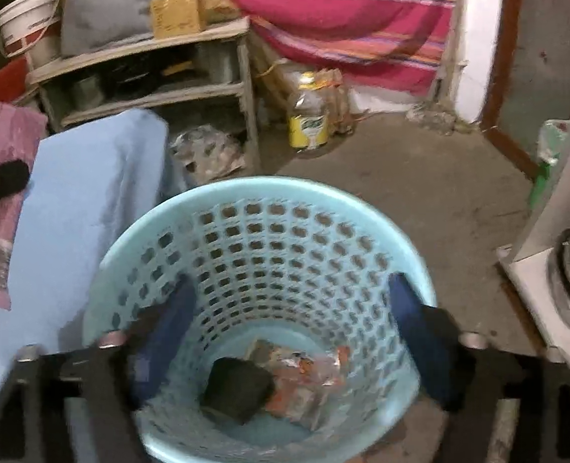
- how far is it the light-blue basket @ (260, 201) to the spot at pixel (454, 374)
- Roughly 25.1 cm.
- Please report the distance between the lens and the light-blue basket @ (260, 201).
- Roughly 30.0 cm.
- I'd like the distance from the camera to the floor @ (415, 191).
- Roughly 106.9 cm.
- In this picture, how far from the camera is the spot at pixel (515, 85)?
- Roughly 101.5 cm.
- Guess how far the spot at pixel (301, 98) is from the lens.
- Roughly 110.1 cm.
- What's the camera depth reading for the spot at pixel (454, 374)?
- Roughly 6.8 cm.
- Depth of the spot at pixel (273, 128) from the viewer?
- Roughly 137.0 cm.
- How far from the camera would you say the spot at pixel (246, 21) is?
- Roughly 85.5 cm.
